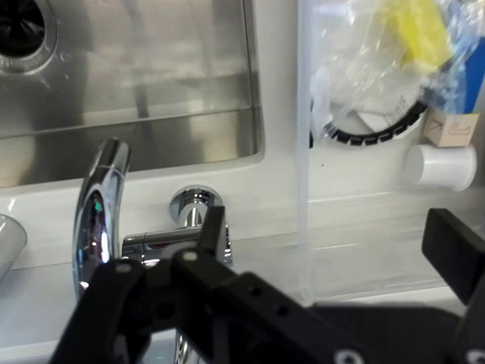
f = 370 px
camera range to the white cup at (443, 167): 0.352 meters
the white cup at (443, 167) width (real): 0.037 meters
